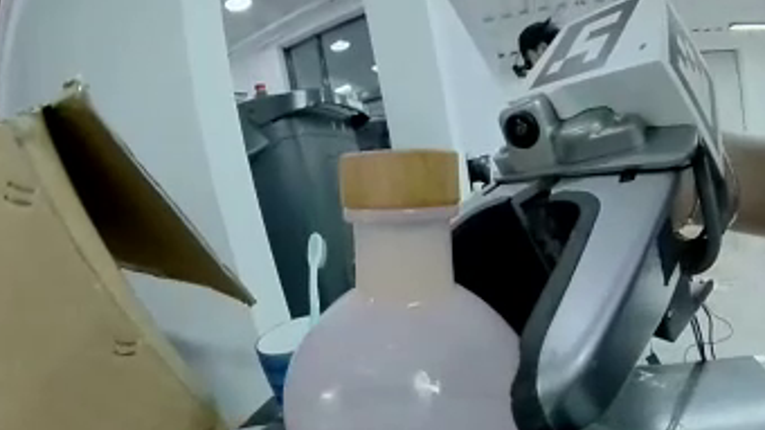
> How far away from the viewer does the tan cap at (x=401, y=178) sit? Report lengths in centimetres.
6.4 cm
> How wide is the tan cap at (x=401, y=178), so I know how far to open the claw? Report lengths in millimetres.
11 mm
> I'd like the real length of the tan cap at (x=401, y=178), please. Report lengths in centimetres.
2.4 cm
